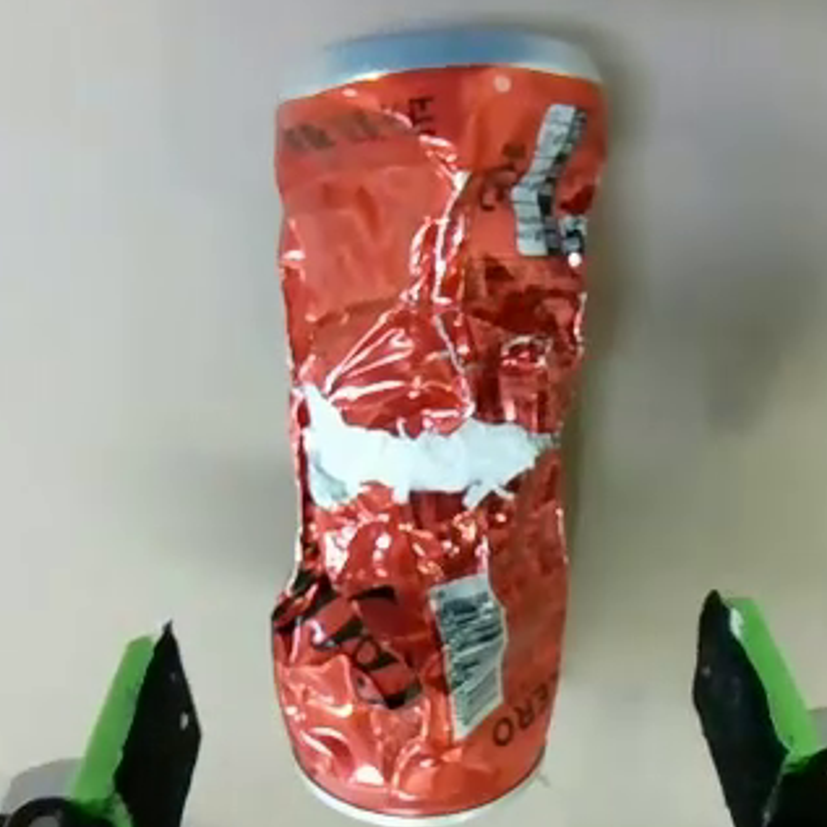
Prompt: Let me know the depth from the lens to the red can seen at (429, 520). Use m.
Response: It's 0.145 metres away.

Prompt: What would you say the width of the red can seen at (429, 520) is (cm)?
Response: I'd put it at 4.3 centimetres.

